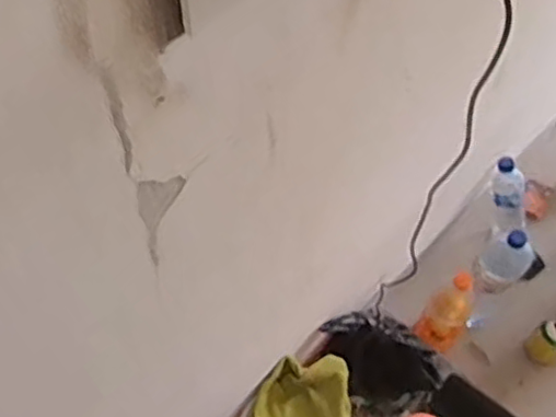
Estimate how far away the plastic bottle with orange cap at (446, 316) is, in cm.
132.1
